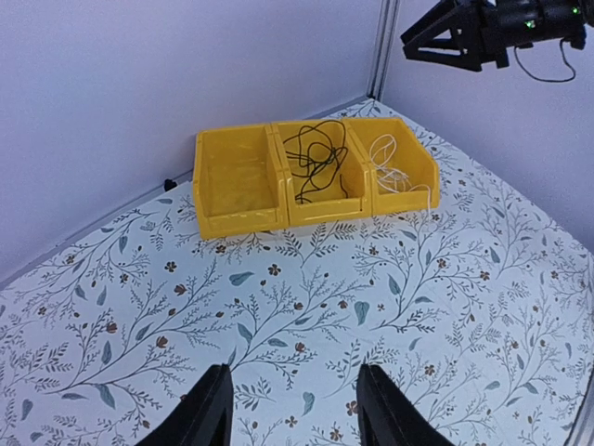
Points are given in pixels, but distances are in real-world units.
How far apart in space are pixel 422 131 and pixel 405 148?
0.185 metres

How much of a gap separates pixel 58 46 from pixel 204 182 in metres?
0.283

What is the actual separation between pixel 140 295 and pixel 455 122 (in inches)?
28.16

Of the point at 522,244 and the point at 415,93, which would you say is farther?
the point at 415,93

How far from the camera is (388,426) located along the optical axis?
0.206ft

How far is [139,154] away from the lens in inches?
18.23

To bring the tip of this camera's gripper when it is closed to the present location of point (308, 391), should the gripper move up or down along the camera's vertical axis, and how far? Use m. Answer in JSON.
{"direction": "down", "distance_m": 0.137}

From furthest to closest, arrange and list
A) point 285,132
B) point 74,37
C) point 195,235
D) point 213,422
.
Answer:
point 285,132
point 195,235
point 74,37
point 213,422

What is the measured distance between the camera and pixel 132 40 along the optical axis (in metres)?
0.341

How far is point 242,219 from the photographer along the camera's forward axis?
0.413m

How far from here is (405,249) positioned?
0.443 metres

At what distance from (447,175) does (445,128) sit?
7.43 inches

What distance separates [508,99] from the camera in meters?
0.520

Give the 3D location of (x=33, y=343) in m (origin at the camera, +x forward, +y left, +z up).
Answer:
(0.308, 0.356, -0.170)

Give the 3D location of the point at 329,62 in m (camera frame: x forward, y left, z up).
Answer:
(0.624, -0.077, 0.335)

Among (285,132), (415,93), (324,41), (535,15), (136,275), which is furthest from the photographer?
(415,93)

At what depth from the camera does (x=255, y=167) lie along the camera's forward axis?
533 mm

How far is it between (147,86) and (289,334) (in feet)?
1.283

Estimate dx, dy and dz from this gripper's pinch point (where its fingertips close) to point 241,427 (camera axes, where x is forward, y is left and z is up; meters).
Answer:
(0.187, 0.055, -0.168)

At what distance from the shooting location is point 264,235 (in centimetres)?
44.9

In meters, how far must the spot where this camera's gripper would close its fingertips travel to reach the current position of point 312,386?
0.259

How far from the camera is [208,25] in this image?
15.82 inches

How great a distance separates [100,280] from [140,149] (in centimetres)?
21.3

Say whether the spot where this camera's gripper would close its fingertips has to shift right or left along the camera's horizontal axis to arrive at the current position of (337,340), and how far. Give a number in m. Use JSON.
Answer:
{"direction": "right", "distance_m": 0.051}

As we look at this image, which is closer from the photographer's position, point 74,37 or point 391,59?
point 74,37

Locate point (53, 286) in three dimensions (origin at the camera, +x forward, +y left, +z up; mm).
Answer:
(367, 355, -100)

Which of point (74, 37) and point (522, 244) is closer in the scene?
point (74, 37)
